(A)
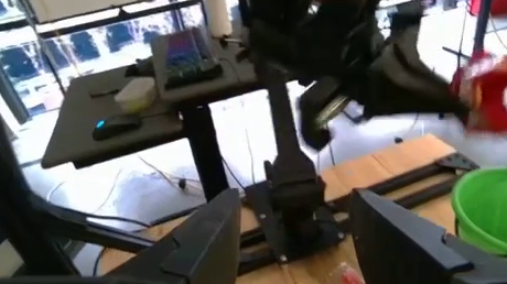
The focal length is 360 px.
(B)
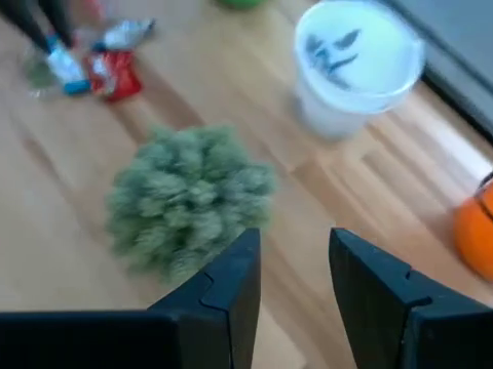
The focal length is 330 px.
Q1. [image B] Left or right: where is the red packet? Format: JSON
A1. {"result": "left"}

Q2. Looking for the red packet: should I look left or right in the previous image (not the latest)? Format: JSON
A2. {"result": "right"}

